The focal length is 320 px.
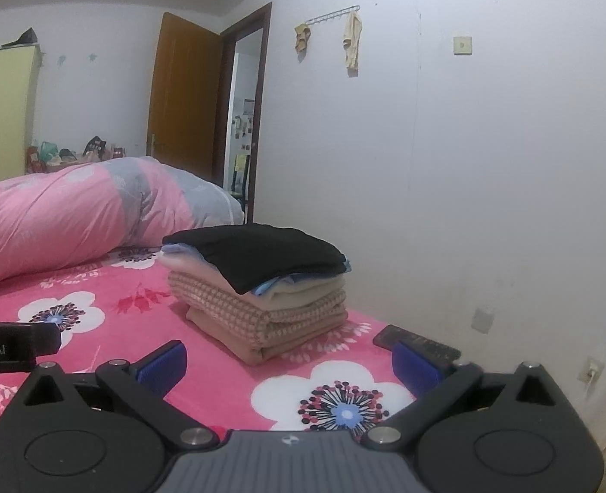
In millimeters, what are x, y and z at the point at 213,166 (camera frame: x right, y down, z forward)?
(-823, -749, 2861)

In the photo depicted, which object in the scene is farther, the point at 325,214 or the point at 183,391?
the point at 325,214

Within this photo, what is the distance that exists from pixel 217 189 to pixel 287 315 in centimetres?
82.5

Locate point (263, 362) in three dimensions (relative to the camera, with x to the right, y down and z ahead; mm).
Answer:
(-64, 188, 500)

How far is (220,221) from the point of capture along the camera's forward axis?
1.132m

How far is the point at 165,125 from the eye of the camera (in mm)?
2265

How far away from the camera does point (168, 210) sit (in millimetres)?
999

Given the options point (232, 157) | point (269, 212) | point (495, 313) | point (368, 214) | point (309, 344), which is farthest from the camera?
point (232, 157)

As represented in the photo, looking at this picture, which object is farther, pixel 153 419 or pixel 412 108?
pixel 412 108

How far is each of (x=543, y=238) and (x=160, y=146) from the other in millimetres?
2502

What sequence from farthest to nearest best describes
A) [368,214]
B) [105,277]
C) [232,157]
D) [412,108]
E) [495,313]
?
[232,157] → [368,214] → [412,108] → [495,313] → [105,277]

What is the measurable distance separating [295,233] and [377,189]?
949 mm

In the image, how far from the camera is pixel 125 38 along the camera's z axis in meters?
2.041

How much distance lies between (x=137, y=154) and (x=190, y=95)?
26.61 inches

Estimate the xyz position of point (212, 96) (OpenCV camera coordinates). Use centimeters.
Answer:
(-81.4, -139.1, 267.0)

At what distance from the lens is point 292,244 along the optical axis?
1.792 feet

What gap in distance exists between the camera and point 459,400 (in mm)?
69

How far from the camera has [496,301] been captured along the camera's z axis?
1060 mm

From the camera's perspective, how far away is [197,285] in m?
0.547

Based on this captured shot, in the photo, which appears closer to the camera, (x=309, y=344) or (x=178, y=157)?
(x=309, y=344)

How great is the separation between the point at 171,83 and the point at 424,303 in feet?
7.821

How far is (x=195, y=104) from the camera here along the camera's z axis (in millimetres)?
2505

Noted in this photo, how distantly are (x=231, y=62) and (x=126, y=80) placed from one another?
39.64 inches
